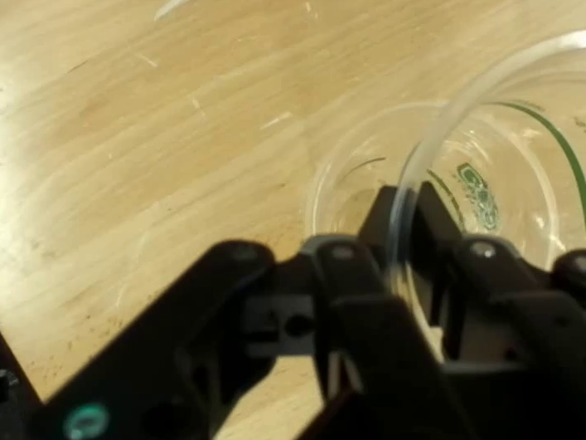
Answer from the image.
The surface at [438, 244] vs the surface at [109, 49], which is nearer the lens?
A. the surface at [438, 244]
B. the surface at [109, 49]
A.
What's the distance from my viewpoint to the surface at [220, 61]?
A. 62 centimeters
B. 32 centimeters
B.
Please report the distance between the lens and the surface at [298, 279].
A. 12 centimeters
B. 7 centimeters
A.
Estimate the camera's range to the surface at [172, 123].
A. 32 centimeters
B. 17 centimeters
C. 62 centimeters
A.
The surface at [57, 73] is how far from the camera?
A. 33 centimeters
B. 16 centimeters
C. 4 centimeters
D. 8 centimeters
A.
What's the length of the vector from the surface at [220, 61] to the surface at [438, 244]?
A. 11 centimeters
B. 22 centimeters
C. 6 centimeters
B.
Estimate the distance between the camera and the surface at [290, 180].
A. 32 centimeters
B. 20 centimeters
A.
